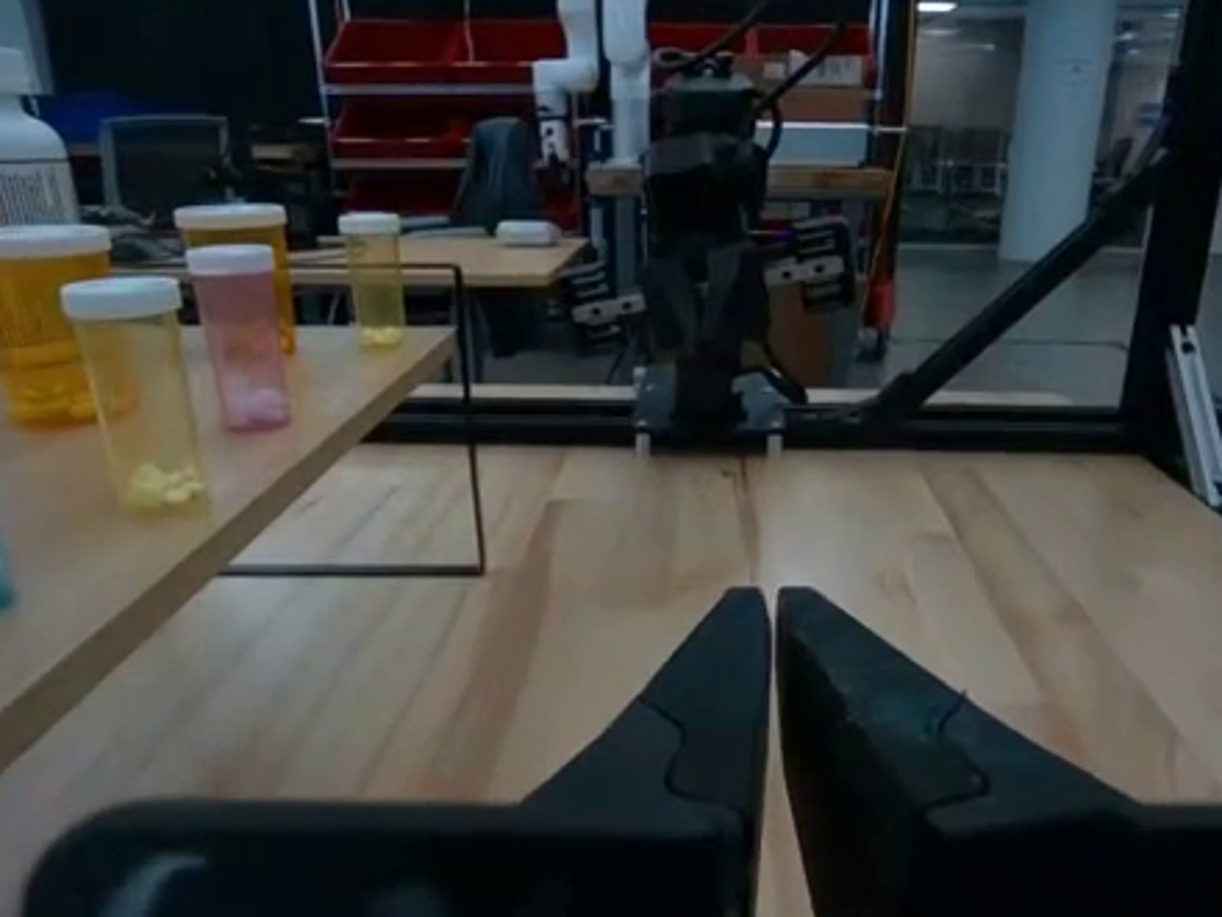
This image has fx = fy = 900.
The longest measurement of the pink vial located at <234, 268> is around 6 centimeters.
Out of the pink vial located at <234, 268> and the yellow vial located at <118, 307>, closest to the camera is the yellow vial.
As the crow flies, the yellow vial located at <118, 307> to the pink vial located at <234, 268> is 8 centimeters.
